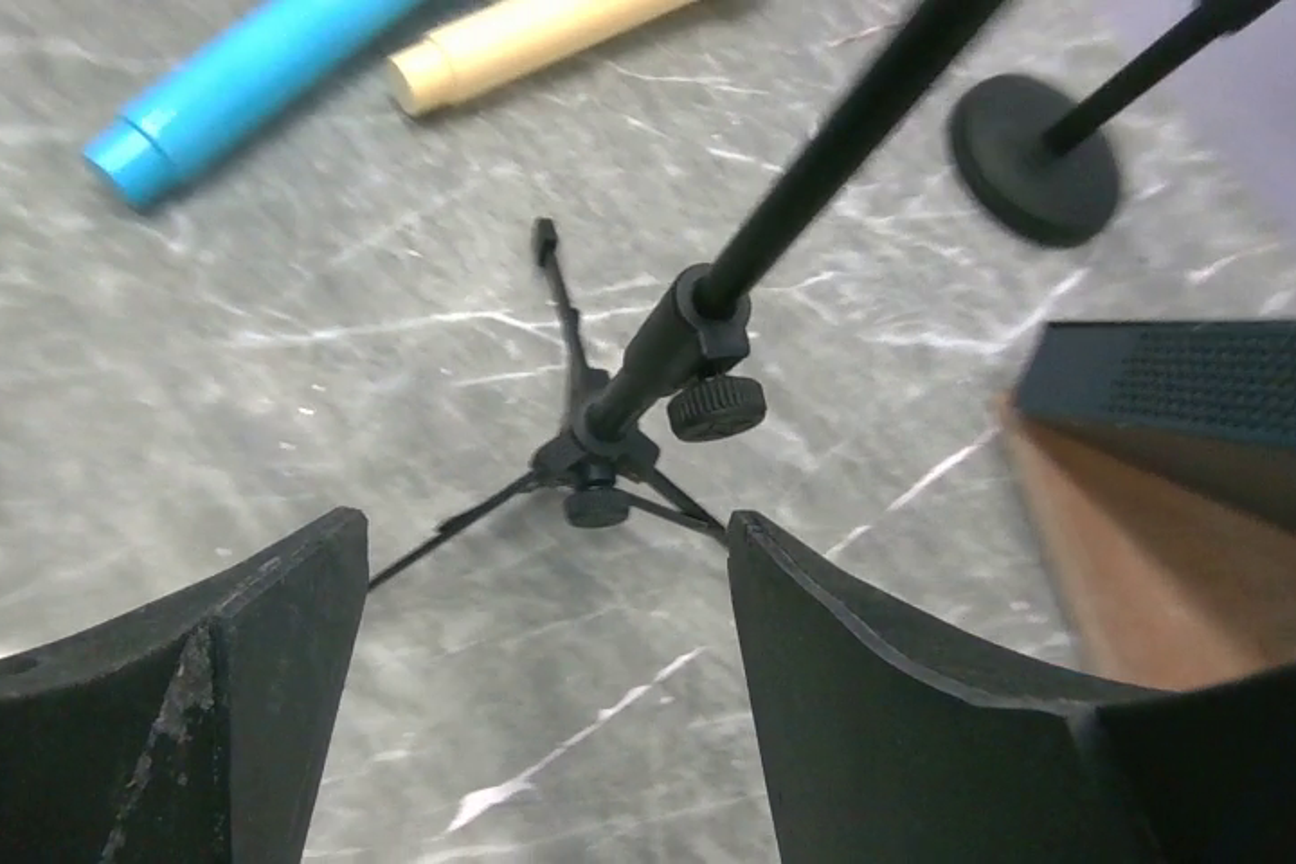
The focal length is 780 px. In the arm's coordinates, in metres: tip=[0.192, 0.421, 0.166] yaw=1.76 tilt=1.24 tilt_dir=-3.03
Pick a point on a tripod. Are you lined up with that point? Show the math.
Tripod: at (690, 346)
Going straight down, the gripper lands at: (471, 622)
Error right in the picture ≈ 0.033 m
Error up in the picture ≈ 0.043 m
Picture right, in the arm's axes = (cos(yaw), sin(yaw)) = (cos(1.76), sin(1.76)) = (-0.188, 0.982)
Picture up, in the arm's axes = (-sin(yaw), cos(yaw)) = (-0.982, -0.188)
Move = error right * picture right + error up * picture up = 0.033 * (-0.188, 0.982) + 0.043 * (-0.982, -0.188) = (-0.048, 0.024) m
New position = tip + move = (0.192, 0.421) + (-0.048, 0.024) = (0.144, 0.445) m
Distance to move = sqrt((-0.048)^2 + 0.024^2) = 0.054 m
Lined up (within 0.02 m)? 0.054 >= 0.02, so no
